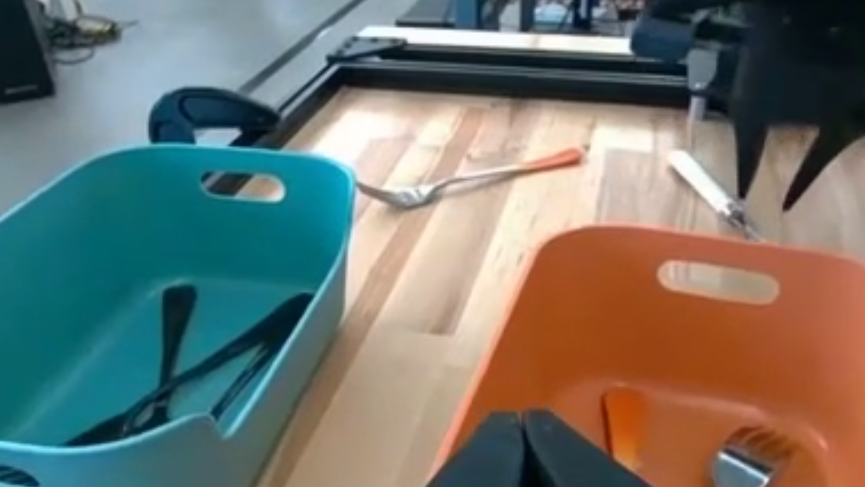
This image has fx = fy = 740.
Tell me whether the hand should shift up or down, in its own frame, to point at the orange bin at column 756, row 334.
down
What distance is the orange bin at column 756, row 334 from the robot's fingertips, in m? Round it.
0.23 meters
